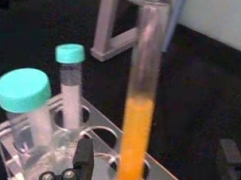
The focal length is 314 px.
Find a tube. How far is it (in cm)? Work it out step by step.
Position in the image: (138, 121)
Edge pixels: (124, 107), (153, 111)
Apparent size = √((153 - 124)² + (111 - 107)²) = 29 px
Physical size ≈ 2.0 cm
Distance from the camera = focal length × physical size / apparent size = 314 × 2.0 / 29 = 21.7 cm
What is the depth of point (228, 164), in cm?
14.5
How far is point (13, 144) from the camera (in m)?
0.23
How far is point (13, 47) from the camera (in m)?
0.46
